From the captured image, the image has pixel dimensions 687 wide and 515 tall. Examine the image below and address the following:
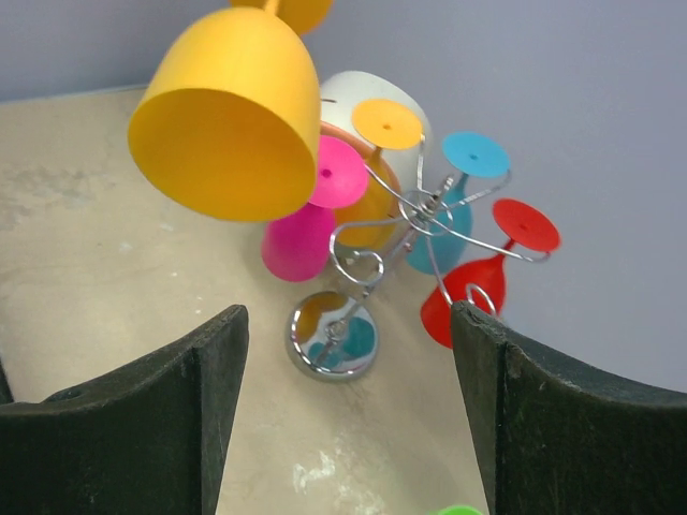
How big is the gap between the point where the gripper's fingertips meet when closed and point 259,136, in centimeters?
7.9

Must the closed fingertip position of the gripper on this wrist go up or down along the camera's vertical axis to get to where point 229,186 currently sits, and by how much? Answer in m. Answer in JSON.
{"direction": "up", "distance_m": 0.052}

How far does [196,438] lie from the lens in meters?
0.099

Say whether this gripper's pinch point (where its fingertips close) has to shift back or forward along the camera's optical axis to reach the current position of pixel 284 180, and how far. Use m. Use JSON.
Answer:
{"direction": "forward", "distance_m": 0.040}

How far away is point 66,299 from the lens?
0.567 metres

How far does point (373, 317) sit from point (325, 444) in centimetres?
21.7

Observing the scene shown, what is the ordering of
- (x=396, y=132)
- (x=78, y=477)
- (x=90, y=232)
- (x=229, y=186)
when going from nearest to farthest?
(x=78, y=477), (x=229, y=186), (x=396, y=132), (x=90, y=232)

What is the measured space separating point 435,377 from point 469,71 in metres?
0.503

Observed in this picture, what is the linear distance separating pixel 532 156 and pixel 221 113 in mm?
609

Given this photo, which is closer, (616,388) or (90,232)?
(616,388)

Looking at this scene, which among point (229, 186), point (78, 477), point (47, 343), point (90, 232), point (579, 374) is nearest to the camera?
point (78, 477)

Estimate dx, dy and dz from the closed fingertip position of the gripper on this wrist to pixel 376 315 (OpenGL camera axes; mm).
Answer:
(44, -73, -559)

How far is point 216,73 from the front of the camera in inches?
6.16

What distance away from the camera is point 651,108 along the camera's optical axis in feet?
1.696

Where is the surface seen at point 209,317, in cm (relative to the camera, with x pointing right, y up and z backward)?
(-20.7, -7.9, -61.8)

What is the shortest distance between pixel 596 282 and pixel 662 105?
26.5 centimetres

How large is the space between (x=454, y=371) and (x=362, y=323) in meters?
0.178

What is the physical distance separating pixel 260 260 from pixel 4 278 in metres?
0.344

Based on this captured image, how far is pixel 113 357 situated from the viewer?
0.548 meters

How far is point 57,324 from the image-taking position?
0.548 meters

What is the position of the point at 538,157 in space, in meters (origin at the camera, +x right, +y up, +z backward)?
(0.292, 0.165, -0.650)

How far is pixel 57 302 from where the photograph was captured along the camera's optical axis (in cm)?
56.3

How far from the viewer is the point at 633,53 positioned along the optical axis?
1.674 feet

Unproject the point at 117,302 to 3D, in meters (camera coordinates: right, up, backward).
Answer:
(-0.328, -0.055, -0.588)

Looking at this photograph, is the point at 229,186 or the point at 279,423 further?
the point at 279,423

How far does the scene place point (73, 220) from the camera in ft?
2.067

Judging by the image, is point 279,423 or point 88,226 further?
point 88,226
